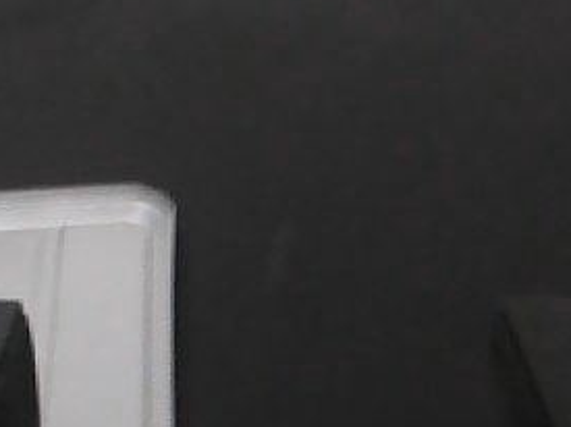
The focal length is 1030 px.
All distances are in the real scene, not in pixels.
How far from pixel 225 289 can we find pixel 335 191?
0.07 meters

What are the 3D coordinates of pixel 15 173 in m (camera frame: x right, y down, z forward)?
(-0.122, -0.018, 0.462)

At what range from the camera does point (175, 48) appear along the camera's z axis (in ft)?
1.68

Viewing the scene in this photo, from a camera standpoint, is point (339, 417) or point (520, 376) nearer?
point (520, 376)

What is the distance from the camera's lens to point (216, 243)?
1.437 ft

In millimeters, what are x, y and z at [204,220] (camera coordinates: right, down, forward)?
(-35, 3, 445)

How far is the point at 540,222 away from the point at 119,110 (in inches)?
7.84

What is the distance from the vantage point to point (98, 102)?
19.25 inches

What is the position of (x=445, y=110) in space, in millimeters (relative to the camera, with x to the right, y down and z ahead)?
(75, -48, 484)

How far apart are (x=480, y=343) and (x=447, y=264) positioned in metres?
0.04

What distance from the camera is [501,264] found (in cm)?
43.1

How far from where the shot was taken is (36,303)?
0.42 m

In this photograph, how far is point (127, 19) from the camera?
52.7cm

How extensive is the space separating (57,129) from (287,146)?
10.9 cm

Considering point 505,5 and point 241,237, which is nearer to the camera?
point 241,237

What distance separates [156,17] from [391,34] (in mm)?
122

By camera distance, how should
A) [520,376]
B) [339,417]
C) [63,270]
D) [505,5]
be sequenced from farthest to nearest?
[505,5] → [63,270] → [339,417] → [520,376]

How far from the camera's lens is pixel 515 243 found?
0.44m

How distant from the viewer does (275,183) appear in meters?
0.46

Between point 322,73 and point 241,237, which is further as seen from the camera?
point 322,73

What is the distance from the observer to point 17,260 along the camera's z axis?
431mm

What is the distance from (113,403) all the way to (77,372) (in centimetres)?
2.0

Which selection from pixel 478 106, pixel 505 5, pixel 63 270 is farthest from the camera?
pixel 505 5
